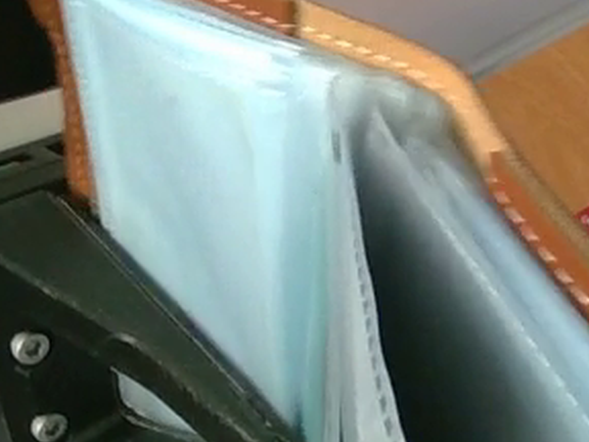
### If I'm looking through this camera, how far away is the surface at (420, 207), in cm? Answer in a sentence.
The estimated depth of the surface at (420, 207) from the camera is 9.0 centimetres.

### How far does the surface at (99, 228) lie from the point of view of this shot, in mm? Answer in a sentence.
The camera sees the surface at (99, 228) at a depth of 157 millimetres.

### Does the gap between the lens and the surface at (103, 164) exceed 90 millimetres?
yes

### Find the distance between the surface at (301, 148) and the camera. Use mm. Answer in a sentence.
From where the picture was taken, the surface at (301, 148) is about 101 millimetres away.

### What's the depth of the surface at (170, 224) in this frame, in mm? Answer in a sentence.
From the viewpoint of this photo, the surface at (170, 224) is 137 millimetres away.

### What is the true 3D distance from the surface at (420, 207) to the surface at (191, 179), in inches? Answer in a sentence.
The Euclidean distance from the surface at (420, 207) to the surface at (191, 179) measures 1.8 inches.

